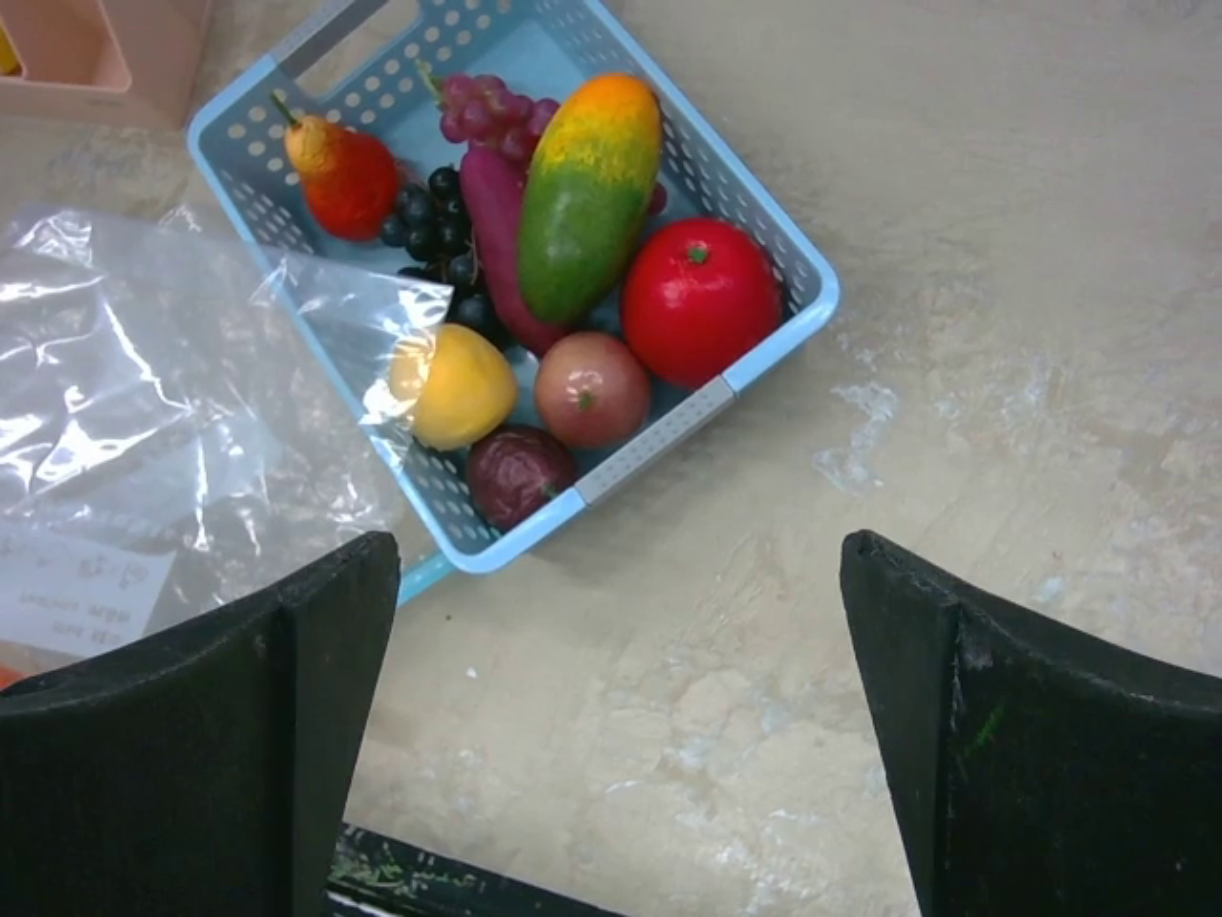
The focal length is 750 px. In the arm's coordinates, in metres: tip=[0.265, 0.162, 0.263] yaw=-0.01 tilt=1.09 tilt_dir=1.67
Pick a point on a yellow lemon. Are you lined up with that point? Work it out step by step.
Yellow lemon: at (461, 383)
Going straight down, the gripper lands at: (723, 587)
Error right in the image ~ -0.113 m
Error up in the image ~ 0.092 m
Image right, in the arm's axes = (cos(yaw), sin(yaw)) = (cos(-0.01), sin(-0.01)) = (1.000, -0.010)
Image up, in the arm's axes = (-sin(yaw), cos(yaw)) = (0.010, 1.000)
Move = error right * image right + error up * image up = -0.113 * (1.000, -0.010) + 0.092 * (0.010, 1.000) = (-0.112, 0.093) m
New position = tip + move = (0.265, 0.162) + (-0.112, 0.093) = (0.153, 0.255) m
Length of the move = sqrt((-0.112)**2 + 0.093**2) = 0.146 m
Lined up (within 0.02 m)? 0.146 >= 0.02, so no
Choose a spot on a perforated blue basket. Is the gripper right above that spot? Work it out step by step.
Perforated blue basket: at (545, 46)
Going straight down, the gripper lands at: (723, 587)
Error right in the image ~ -0.096 m
Error up in the image ~ 0.321 m
Image right, in the arm's axes = (cos(yaw), sin(yaw)) = (cos(-0.01), sin(-0.01)) = (1.000, -0.010)
Image up, in the arm's axes = (-sin(yaw), cos(yaw)) = (0.010, 1.000)
Move = error right * image right + error up * image up = -0.096 * (1.000, -0.010) + 0.321 * (0.010, 1.000) = (-0.093, 0.322) m
New position = tip + move = (0.265, 0.162) + (-0.093, 0.322) = (0.172, 0.484) m
Length of the move = sqrt((-0.093)**2 + 0.322**2) = 0.335 m
Lined up (within 0.02 m)? 0.335 >= 0.02, so no
